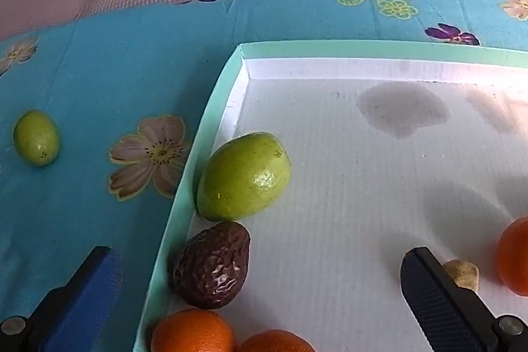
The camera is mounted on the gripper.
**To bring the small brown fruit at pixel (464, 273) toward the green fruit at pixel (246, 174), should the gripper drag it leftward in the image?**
yes

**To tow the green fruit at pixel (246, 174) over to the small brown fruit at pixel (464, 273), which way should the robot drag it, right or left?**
right

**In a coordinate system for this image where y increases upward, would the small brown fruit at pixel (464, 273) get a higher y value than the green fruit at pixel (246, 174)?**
no

